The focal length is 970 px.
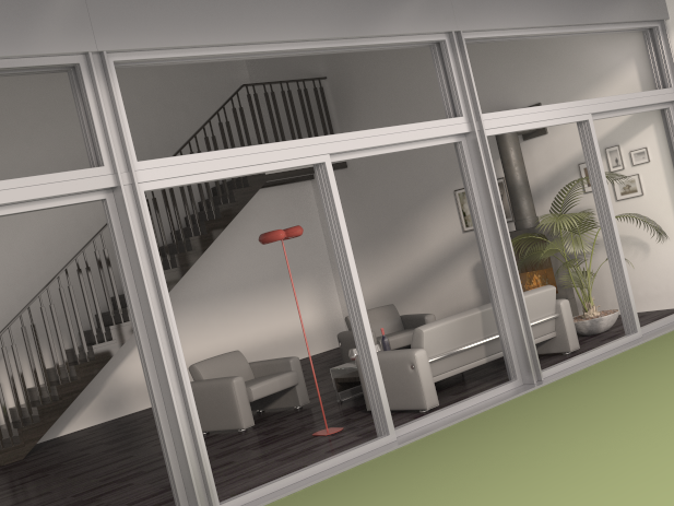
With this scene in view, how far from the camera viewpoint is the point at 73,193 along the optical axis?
6.05 m

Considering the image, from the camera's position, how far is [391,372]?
8.33 m

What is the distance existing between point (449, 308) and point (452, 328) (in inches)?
204

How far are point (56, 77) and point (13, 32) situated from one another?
28.8 feet

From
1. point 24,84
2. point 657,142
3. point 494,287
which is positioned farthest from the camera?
point 24,84

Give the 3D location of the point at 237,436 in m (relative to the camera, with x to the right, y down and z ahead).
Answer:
(-0.94, 1.75, 9.24)

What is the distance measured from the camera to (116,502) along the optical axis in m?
7.58

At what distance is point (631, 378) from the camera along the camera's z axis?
7.47m

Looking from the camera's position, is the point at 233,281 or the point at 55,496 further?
the point at 233,281

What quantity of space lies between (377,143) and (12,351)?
5991 mm

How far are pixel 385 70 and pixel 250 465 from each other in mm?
7423

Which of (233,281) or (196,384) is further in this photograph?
(233,281)

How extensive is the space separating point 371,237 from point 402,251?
68 centimetres

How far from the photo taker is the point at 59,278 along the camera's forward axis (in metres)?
11.8

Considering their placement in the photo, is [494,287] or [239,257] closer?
[494,287]

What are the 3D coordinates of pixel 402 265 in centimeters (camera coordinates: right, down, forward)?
(96, 18, 1415)

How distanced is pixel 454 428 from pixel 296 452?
4.46 ft

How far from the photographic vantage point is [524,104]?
1182 centimetres

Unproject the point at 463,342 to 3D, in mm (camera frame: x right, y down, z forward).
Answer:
(1122, 793, 8515)

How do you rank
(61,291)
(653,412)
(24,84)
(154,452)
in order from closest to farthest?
(653,412), (154,452), (61,291), (24,84)

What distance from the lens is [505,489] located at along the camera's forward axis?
534 centimetres

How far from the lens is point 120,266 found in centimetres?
623

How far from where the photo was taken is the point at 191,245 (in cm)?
1294
